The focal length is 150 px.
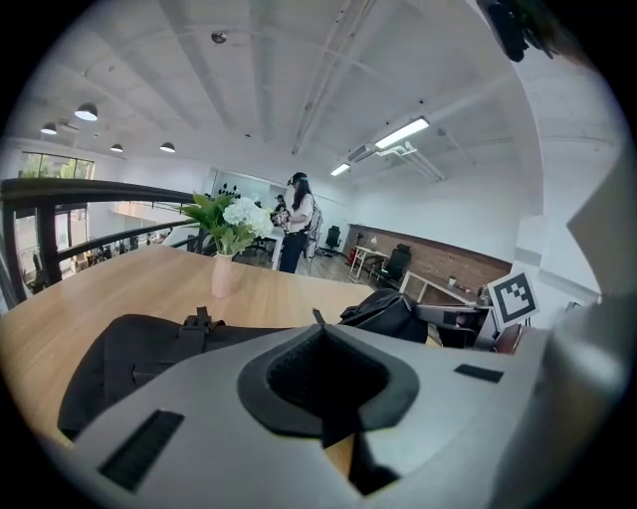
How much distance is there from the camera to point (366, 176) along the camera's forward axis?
4783 mm

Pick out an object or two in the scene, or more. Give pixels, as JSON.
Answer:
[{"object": "bag", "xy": [130, 348]}, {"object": "person", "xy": [296, 234]}]

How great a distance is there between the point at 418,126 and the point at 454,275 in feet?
8.34

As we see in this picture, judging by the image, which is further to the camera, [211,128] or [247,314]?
[211,128]

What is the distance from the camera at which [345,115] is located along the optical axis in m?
2.47

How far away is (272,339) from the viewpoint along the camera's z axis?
79 millimetres

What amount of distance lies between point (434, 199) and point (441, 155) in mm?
950

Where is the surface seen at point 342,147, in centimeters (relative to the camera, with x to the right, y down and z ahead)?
(68.3, -301.2, 377.1)

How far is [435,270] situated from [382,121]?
3.16 meters

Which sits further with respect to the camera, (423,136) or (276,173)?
(276,173)

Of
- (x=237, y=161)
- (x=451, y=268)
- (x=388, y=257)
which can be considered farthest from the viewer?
(x=237, y=161)

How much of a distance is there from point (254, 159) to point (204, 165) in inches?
69.65

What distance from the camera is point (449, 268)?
7.478 ft

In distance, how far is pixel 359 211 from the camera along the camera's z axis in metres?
5.22

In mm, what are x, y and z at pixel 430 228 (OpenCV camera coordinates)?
(2353, -511, 2730)

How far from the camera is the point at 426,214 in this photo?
283.5cm

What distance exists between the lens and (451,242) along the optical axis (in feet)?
7.49

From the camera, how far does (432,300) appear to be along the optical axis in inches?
95.39
